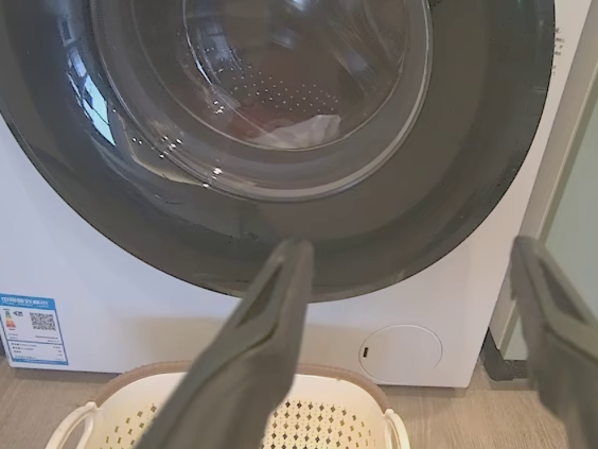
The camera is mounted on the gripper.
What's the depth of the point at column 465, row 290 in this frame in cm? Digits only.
64.3
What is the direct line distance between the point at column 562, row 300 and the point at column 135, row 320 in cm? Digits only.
67.5
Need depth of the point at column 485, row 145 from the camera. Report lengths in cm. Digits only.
45.4
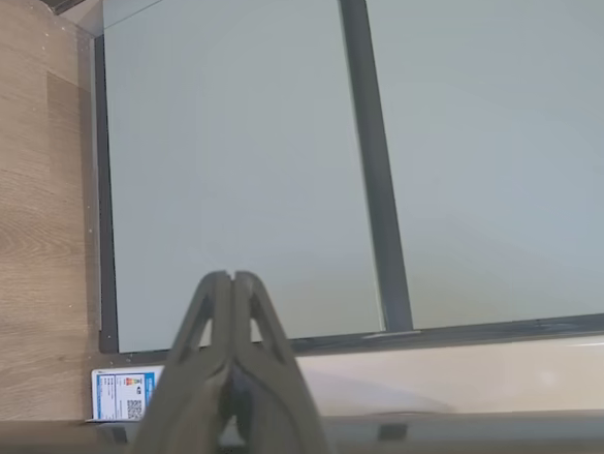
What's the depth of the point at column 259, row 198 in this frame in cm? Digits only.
61.6
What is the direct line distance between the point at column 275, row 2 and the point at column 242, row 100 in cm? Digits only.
13.4
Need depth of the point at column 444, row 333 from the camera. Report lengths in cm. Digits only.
50.8
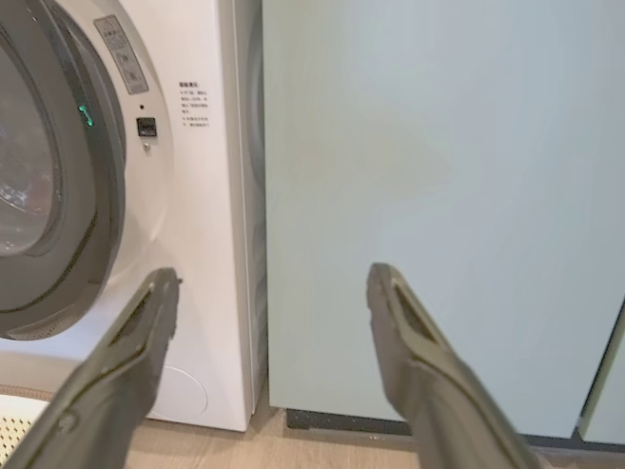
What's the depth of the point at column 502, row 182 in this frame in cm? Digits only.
50.4
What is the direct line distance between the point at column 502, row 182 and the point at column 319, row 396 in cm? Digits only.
37.6
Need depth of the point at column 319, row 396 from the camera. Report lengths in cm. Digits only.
66.4
